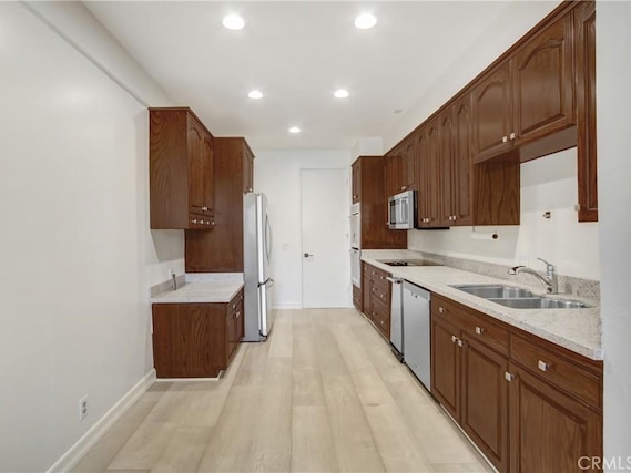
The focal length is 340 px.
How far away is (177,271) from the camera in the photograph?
3874 mm

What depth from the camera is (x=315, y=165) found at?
6.06m

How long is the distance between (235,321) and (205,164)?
1.76 meters

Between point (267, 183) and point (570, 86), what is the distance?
4.92 m

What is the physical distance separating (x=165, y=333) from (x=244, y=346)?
1.16m

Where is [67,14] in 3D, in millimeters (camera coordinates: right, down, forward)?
(-1447, -1295, 2049)

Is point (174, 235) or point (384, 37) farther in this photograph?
point (174, 235)

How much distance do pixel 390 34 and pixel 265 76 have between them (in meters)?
1.26

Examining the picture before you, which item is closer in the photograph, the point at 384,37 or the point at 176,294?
the point at 384,37

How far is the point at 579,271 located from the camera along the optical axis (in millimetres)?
1924

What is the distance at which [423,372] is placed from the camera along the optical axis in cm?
277

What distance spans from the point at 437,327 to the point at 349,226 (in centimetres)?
366

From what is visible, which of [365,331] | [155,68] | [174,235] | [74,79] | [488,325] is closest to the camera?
[488,325]

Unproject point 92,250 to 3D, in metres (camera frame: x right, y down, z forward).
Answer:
(-1.46, 0.09, 2.30)

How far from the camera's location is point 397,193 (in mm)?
4509

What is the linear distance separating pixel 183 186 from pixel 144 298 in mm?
1041

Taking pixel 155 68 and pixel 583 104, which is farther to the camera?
pixel 155 68

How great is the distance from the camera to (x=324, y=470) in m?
1.91

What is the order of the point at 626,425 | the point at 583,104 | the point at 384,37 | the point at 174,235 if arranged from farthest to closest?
the point at 174,235, the point at 384,37, the point at 583,104, the point at 626,425

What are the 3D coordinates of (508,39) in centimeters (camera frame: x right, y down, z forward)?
(131, -134, 226)

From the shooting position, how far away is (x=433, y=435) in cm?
218

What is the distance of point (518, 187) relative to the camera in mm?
2531

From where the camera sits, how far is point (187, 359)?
3.15m
